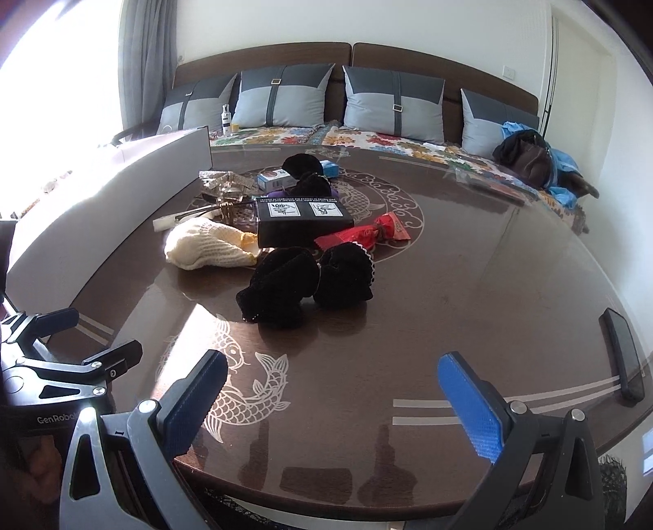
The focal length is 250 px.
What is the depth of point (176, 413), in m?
0.062
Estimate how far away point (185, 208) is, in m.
0.346
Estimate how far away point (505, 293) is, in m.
0.242
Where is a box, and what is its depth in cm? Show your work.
Position in the image: (293, 221)
Edge pixels: (258, 222), (353, 220)
Size in pixels = √((353 − 258)² + (222 − 220)²) = 95 px
Actual size ≈ 10.1 cm
Depth = focal length × actual size ÷ size in pixels = 250 × 10.1 ÷ 95 = 26.6 cm
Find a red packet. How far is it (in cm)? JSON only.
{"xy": [386, 227], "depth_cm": 28.4}
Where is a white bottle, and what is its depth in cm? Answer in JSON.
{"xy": [225, 107], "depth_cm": 96.3}
